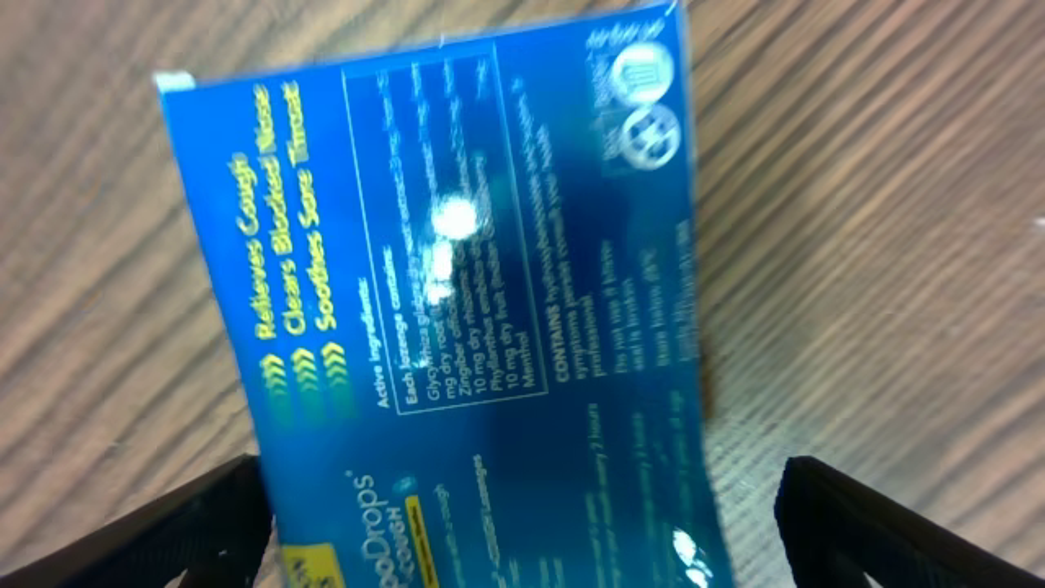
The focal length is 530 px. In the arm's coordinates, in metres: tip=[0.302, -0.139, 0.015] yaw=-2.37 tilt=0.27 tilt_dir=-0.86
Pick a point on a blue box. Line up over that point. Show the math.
Blue box: pixel (441, 188)
Spot straight below the gripper: (516, 486)
Gap right in the image ≈ -0.012 m
Gap up in the image ≈ 0.052 m
Image right, in the arm's axes = (cos(yaw), sin(yaw)) = (cos(-2.37), sin(-2.37)) = (-0.717, -0.697)
Image up, in the arm's axes = (-sin(yaw), cos(yaw)) = (0.697, -0.717)
Move = gap right × image right + gap up × image up = -0.012 × (-0.717, -0.697) + 0.052 × (0.697, -0.717) = (0.045, -0.029) m
New position = tip + move = (0.302, -0.139) + (0.045, -0.029) = (0.347, -0.168) m
Distance to move = √(0.045² + (-0.029)²) = 0.054 m
Lined up to begin with (within 0.02 m)? 0.054 ≥ 0.02, so no
